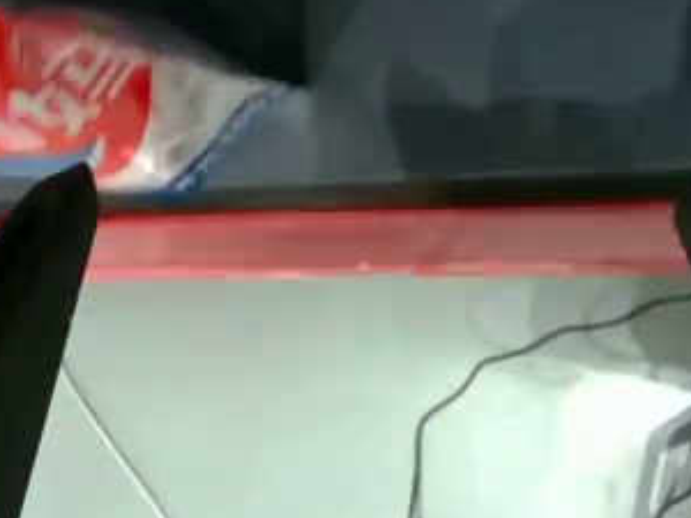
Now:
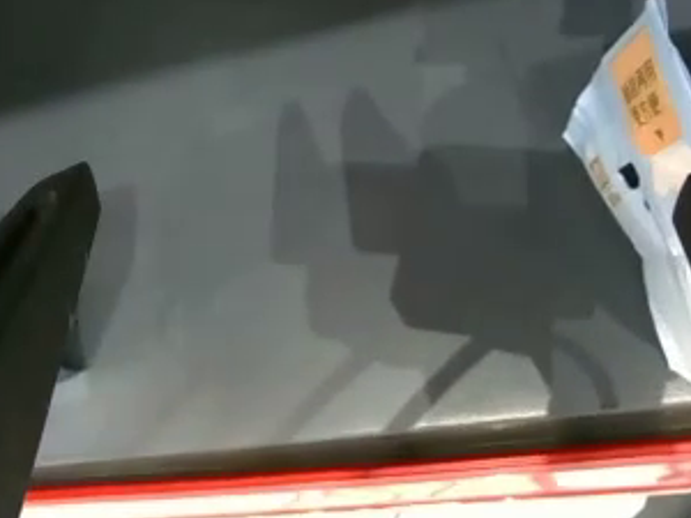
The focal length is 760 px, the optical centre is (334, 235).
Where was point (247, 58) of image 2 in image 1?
out of view
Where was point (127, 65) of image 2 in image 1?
out of view
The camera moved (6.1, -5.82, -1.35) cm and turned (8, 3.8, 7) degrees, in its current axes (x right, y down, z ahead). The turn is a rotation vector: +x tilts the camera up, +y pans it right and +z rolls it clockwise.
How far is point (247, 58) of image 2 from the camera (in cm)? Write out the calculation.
In image 1: out of view, so can't triangulate
Depth ≈ 26.3 cm
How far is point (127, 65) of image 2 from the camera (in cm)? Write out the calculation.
In image 1: out of view, so can't triangulate
Depth ≈ 27.9 cm
